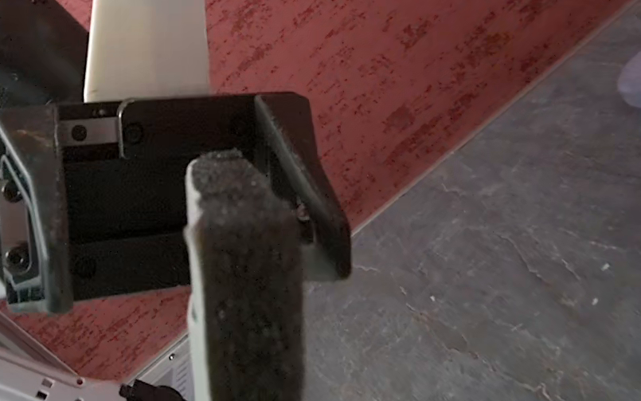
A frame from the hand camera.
Give me the depth of the spot at (17, 241).
Answer: Approx. 0.168 metres
Is the spot at (426, 370) farther from the camera than the spot at (275, 78)?
Answer: No
Next: the spot at (616, 239) or the spot at (130, 173), which is closer to the camera?
Answer: The spot at (130, 173)
